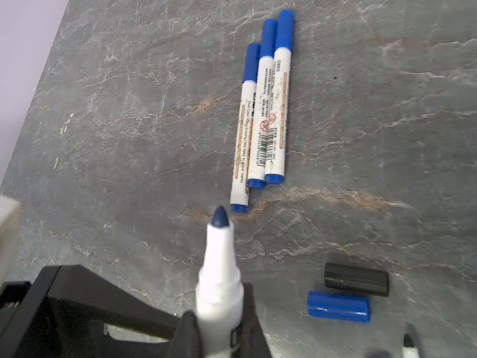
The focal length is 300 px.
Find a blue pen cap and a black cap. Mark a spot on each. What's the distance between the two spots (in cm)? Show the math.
Blue pen cap: pixel (288, 16), depth ≈ 25.2 cm
Black cap: pixel (351, 278), depth ≈ 17.7 cm
Gap in the image plane ≈ 17.6 cm
Depth gap = 25.2 − 17.7 = 7.5 cm
Distance = √(gap in the image plane² + depth gap²) = √(17.6² + 7.5²) = 19.1 cm
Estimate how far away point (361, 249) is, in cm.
18.9
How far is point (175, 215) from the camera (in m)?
0.283
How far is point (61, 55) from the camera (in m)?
0.525
